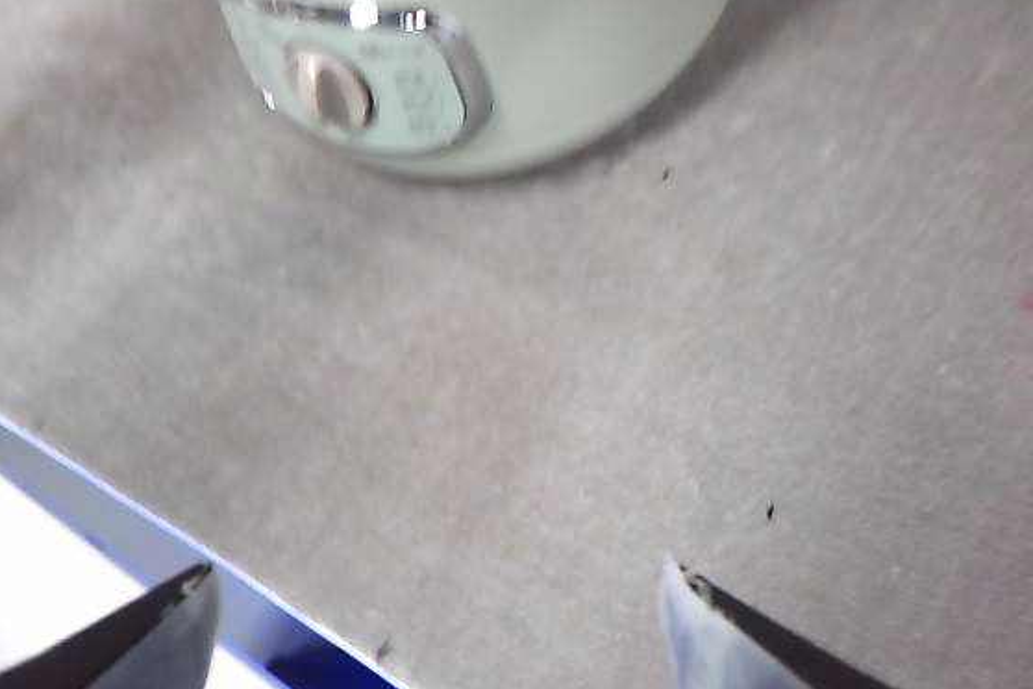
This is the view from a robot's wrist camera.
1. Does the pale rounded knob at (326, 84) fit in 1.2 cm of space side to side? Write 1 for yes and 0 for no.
0
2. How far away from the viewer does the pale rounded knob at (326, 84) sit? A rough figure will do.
33 cm
